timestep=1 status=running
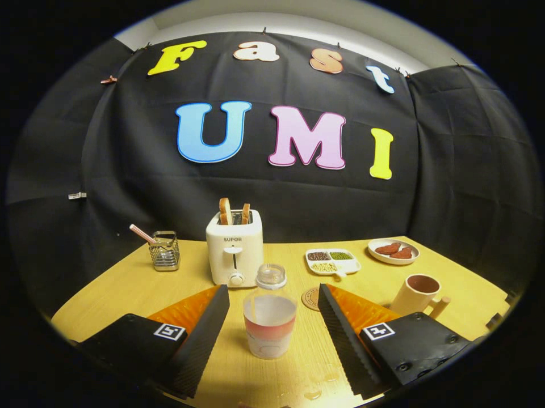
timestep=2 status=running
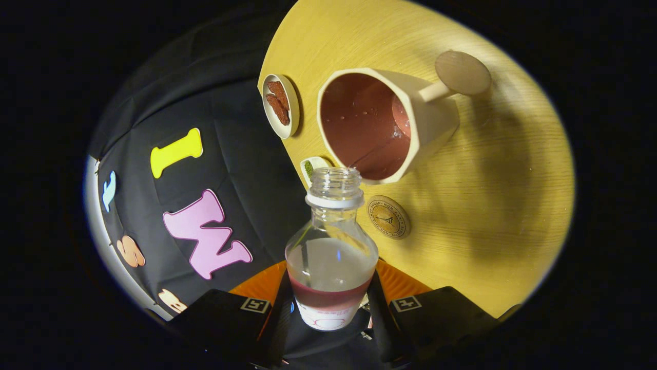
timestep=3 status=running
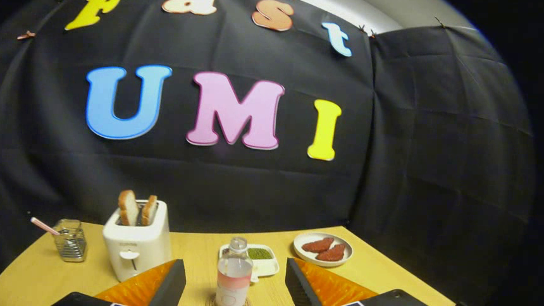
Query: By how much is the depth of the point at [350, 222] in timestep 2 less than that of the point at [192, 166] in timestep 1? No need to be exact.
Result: 0.56 metres.
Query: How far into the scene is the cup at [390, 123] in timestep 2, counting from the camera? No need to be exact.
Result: About 0.15 metres.
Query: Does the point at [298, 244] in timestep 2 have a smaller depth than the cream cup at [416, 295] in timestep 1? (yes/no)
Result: Yes.
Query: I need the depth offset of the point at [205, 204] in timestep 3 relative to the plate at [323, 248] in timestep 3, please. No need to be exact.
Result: About 0.14 metres.
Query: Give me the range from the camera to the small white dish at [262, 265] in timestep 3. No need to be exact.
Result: About 0.45 metres.
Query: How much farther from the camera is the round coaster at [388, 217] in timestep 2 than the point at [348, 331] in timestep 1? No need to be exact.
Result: 0.21 metres.
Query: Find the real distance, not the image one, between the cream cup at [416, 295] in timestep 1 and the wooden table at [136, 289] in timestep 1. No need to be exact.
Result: About 0.58 metres.
